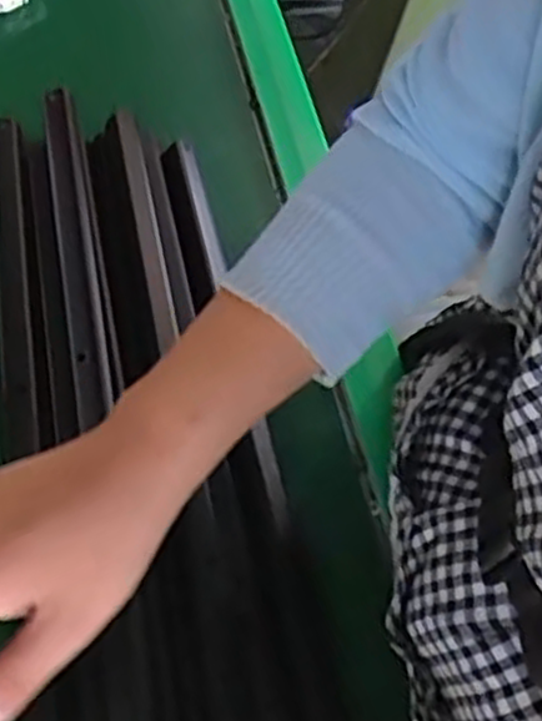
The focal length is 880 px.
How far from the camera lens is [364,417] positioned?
51.8cm

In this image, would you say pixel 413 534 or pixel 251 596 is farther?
pixel 251 596

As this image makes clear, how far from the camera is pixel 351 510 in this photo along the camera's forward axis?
52.2cm

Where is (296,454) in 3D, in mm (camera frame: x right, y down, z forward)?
(14, 52, 509)

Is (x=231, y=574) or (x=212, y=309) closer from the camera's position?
(x=212, y=309)

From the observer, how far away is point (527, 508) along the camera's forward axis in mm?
330

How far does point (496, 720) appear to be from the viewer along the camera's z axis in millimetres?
380

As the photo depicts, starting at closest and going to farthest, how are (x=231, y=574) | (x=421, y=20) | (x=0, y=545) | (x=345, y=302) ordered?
1. (x=0, y=545)
2. (x=345, y=302)
3. (x=231, y=574)
4. (x=421, y=20)

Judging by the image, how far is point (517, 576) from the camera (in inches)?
14.06

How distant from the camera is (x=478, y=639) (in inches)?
15.11

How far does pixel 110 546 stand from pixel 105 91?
1.882ft

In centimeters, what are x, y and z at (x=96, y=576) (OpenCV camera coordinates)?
(-6.8, 8.3, 34.6)

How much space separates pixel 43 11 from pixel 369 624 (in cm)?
53.0

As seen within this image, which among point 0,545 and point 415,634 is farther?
point 415,634

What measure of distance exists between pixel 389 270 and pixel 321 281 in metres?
0.031

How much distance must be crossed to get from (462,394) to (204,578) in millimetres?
160

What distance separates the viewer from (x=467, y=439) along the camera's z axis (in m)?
0.419

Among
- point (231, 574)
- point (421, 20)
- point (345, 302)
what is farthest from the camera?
point (421, 20)

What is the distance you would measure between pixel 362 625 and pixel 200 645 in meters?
0.101

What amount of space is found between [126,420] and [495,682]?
0.183 meters

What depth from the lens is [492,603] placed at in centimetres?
38.1

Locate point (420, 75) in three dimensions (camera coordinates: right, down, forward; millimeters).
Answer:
(64, -122, 371)

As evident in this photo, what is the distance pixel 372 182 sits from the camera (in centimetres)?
38.5
